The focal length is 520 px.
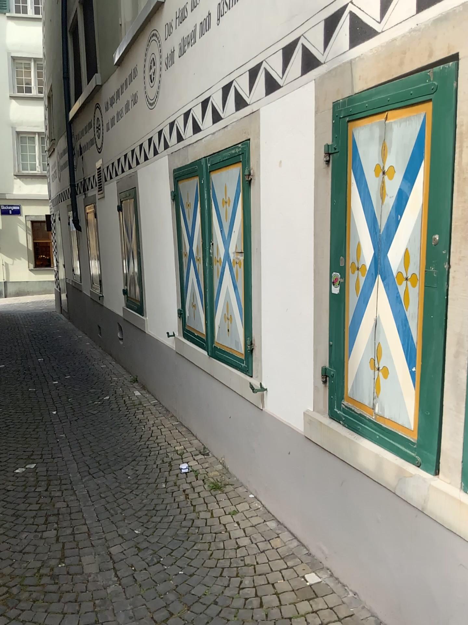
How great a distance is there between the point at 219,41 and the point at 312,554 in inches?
129

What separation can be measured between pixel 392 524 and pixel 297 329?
109cm

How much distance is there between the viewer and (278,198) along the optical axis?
2.95m

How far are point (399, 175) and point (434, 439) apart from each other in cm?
104

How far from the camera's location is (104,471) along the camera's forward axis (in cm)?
392

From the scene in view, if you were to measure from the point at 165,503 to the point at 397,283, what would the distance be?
2203 mm

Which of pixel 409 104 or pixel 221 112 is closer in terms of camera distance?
pixel 409 104

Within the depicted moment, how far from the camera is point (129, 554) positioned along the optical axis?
2889 mm

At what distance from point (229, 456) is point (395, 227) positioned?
2.44 metres

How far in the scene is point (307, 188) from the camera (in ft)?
8.65

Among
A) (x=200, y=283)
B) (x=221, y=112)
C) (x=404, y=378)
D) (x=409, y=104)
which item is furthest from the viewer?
(x=200, y=283)

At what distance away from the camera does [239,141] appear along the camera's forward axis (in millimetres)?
3355

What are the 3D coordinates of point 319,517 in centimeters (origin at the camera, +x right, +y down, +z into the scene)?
(46, 113, 277)

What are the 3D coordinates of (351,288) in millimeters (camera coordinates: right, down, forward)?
(549, -82, 2414)

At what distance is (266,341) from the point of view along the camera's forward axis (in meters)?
3.28

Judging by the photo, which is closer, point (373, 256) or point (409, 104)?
point (409, 104)

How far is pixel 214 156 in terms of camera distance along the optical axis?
3738 millimetres

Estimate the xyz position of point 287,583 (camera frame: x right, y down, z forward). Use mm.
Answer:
(268, 1360, 2543)

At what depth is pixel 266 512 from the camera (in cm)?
324

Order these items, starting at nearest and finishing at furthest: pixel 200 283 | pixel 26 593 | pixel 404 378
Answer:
pixel 404 378 < pixel 26 593 < pixel 200 283

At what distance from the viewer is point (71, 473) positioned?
12.8 feet

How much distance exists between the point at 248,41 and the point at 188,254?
70.6 inches

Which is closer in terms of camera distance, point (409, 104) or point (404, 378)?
point (409, 104)
